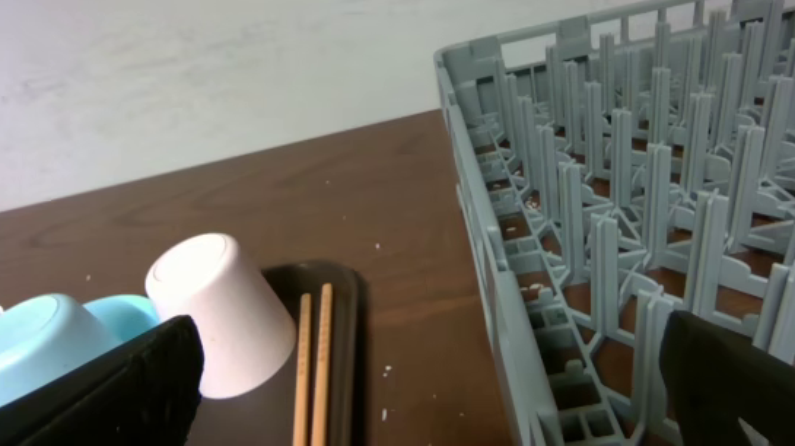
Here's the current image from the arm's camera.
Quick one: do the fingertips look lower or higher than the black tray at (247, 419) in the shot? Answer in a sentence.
The fingertips are higher in the shot.
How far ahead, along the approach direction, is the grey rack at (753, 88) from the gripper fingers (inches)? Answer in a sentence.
The approach-axis offset between the TCP and the grey rack at (753, 88) is 12.4 in.
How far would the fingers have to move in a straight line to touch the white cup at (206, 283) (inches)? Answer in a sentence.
Distance from the claw tips to the white cup at (206, 283) is estimated at 8.3 in.
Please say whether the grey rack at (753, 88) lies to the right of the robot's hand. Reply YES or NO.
YES
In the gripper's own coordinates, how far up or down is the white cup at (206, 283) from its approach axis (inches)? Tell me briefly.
You'd move 3.6 in down.
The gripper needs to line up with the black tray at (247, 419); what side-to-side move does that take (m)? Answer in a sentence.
The sideways correction needed to align the end effector with the black tray at (247, 419) is 0.103 m left.
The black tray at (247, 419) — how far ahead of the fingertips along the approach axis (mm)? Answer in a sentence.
Along where the gripper points, the separation between its tips and the black tray at (247, 419) is 122 mm.
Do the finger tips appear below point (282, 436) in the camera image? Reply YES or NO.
NO.
